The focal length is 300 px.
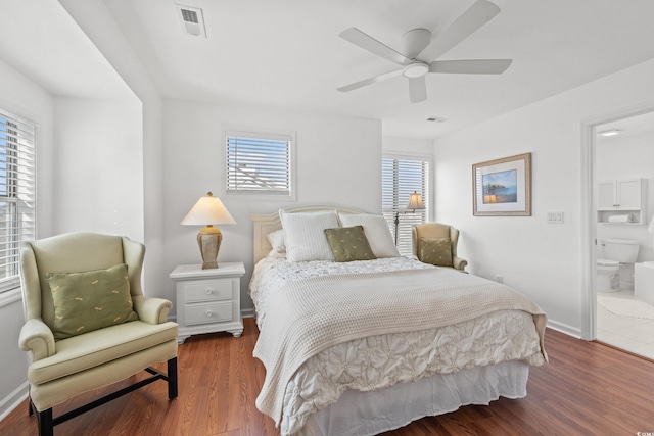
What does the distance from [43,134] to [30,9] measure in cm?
124

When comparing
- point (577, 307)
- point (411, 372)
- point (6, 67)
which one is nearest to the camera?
point (411, 372)

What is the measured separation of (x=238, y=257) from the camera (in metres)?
3.50

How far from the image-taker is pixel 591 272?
285 centimetres

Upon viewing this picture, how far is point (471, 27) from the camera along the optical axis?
5.44 ft

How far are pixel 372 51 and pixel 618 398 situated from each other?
2.78 metres

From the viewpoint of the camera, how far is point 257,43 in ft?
7.36

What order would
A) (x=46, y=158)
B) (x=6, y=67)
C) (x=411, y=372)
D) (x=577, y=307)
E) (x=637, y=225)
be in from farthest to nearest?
(x=637, y=225) > (x=577, y=307) > (x=46, y=158) > (x=6, y=67) > (x=411, y=372)

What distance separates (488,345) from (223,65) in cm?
291

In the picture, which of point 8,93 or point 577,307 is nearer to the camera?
point 8,93

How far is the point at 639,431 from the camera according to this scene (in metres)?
1.63

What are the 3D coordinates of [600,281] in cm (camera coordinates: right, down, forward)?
(415, 96, 450)

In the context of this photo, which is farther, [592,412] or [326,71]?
[326,71]

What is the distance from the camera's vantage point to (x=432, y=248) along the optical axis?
4.05 meters

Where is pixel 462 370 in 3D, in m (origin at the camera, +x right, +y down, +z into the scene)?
(0.77, 0.87, 1.69)

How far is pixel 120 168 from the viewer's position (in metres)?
2.61

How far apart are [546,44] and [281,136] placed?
267 cm

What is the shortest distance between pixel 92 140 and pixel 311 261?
2.19 metres

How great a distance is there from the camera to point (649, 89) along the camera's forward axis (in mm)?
2447

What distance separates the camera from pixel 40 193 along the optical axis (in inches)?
93.1

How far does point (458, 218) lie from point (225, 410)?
3.96 m

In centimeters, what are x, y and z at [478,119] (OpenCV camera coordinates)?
(206, -133, 403)

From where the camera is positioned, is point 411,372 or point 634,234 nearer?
point 411,372
